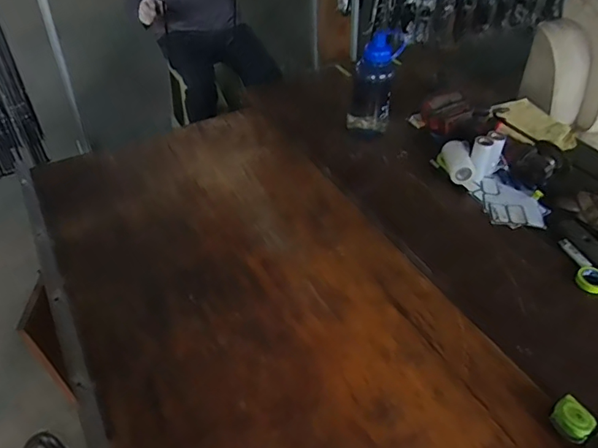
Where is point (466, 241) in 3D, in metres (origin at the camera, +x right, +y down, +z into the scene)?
(0.390, 0.040, 1.138)

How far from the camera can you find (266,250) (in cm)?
103.4

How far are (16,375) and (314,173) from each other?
1240 millimetres

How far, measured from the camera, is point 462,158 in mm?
1205

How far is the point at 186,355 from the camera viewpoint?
33.81 inches

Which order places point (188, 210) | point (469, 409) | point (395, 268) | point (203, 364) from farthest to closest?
point (188, 210) > point (395, 268) > point (203, 364) > point (469, 409)

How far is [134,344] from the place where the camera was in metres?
0.867

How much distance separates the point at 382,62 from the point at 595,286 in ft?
2.384

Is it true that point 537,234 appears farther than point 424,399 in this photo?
Yes

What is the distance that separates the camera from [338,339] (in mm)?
877

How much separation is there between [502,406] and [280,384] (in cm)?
35.4

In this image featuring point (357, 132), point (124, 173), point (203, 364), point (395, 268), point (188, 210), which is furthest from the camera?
point (357, 132)

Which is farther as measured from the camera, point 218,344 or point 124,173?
point 124,173

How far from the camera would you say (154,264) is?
100.4cm

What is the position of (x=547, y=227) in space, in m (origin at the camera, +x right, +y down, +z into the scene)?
(0.544, 0.008, 1.069)

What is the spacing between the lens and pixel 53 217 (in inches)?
43.45

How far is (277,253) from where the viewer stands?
102.4 centimetres

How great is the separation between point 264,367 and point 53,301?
0.405 metres

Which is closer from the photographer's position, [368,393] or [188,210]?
[368,393]

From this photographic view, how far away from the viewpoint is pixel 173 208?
1163mm

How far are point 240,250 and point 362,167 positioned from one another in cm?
50.0

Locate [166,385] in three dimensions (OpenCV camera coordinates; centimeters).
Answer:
(-22.0, 26.9, 81.8)

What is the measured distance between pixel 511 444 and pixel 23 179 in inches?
45.61
